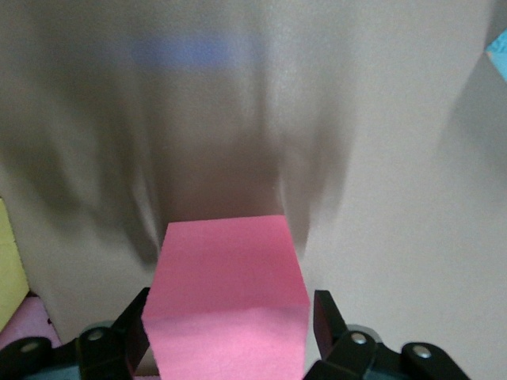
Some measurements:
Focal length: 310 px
Q1. alignment move for the yellow block at <13, 277>? Answer in centimeters. Just the number. Positive means left and up.
A1. [11.1, 2.1]

Q2. Is the separation between the pinkish-red block at <226, 312> and the tool tip below 4 cm?
A2. nope

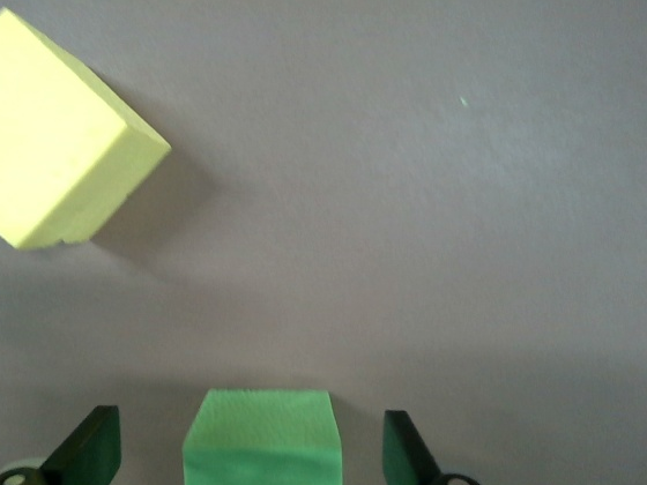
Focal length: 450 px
Q3. alignment move for the block at <21, 131>? Answer in centimeters. Just the number. Positive means left and up.
A3. [8.2, 10.9]

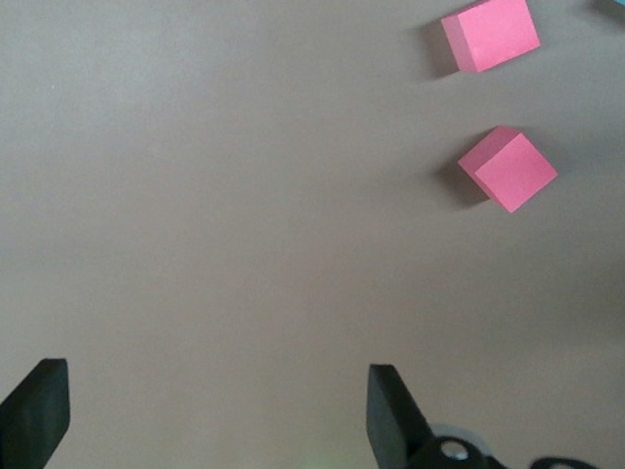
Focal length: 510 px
Q4. alignment move for the pink-red block at <504, 164>? Answer in centimeters. Just the number. Positive means left and up.
A4. [-26.5, 6.4]

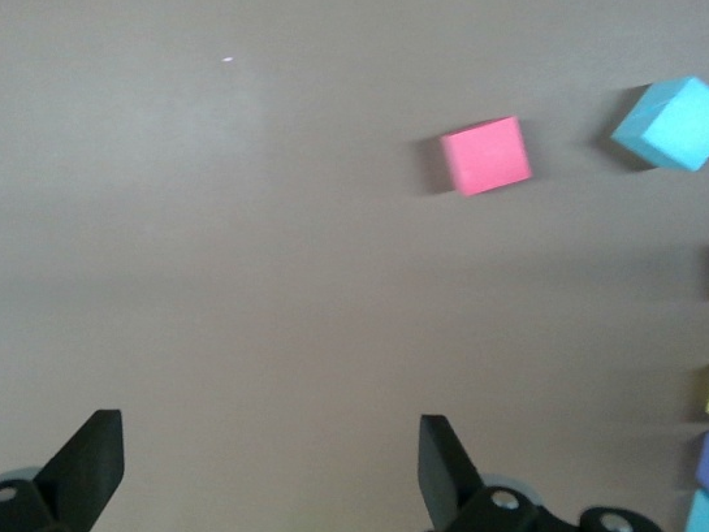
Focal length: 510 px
Q5. alignment move for the pinkish-red block at <485, 154>? Answer in centimeters. Just the number. Positive means left and up.
A5. [-17.9, 12.4]

